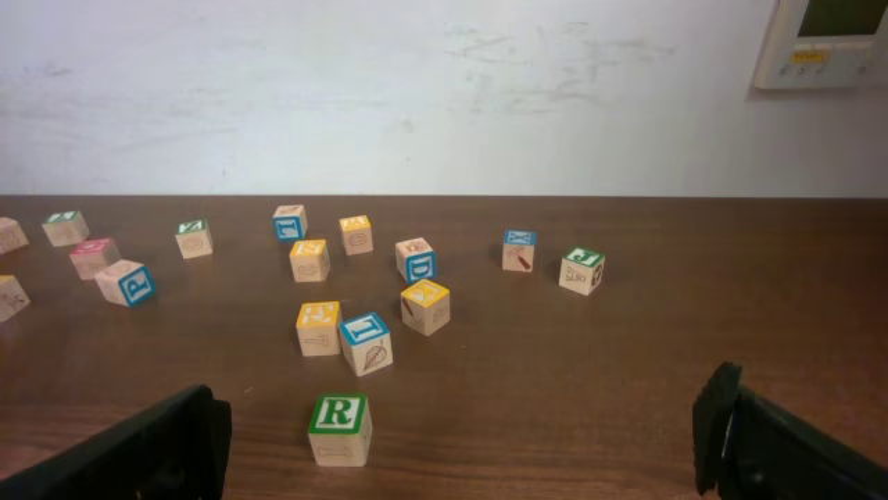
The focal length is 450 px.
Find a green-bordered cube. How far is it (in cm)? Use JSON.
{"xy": [340, 428], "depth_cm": 25.9}
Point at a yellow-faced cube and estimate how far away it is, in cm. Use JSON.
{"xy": [423, 297], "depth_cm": 37.0}
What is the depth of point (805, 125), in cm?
56.1
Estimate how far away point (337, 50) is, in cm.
54.8
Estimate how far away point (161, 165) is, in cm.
63.7
